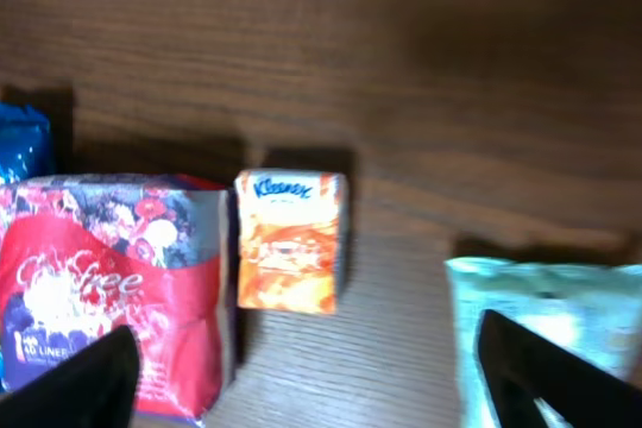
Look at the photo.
Is the green packet near (x=587, y=304) to your left, gripper-wise? True or false?
false
depth from camera for the green packet near (x=587, y=304)
Reply in plain English.
The z-distance from the camera to the green packet near (x=587, y=304) is 6.9 in.
